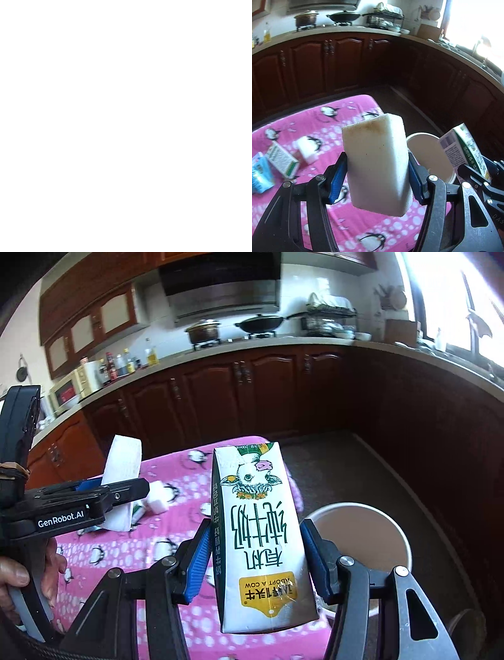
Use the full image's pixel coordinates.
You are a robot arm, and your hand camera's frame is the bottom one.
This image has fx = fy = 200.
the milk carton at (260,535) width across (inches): 1.9
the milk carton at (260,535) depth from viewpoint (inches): 3.8
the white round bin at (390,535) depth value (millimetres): 351
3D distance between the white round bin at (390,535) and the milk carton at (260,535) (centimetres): 41.8
